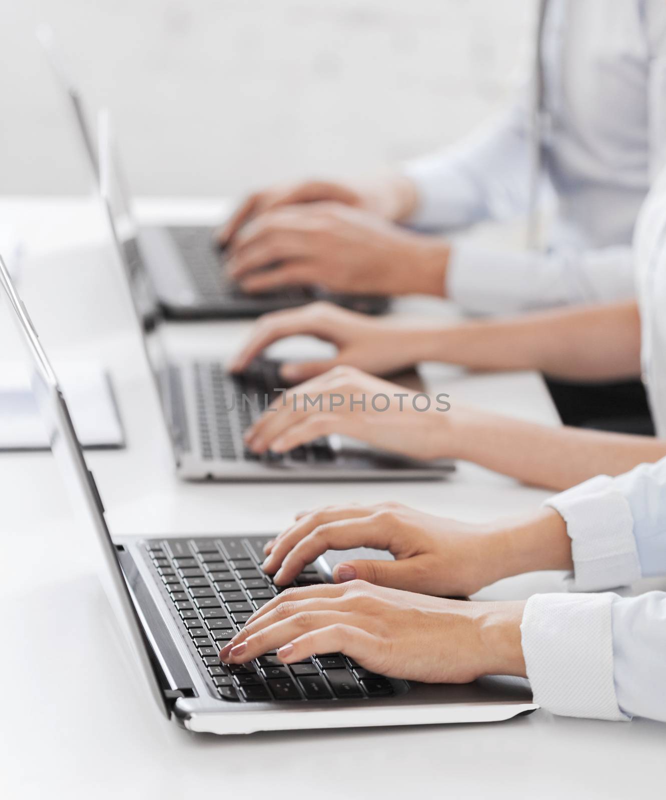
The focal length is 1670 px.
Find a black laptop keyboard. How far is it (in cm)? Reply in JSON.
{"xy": [227, 606], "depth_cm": 101.0}
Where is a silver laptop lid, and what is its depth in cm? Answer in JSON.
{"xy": [133, 272], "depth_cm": 135.5}
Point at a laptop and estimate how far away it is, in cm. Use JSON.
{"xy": [225, 394], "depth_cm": 131.9}
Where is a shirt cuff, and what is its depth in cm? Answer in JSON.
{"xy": [572, 654], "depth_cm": 96.2}
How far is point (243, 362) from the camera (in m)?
1.364
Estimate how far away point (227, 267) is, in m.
1.594
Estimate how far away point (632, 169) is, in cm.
163.3
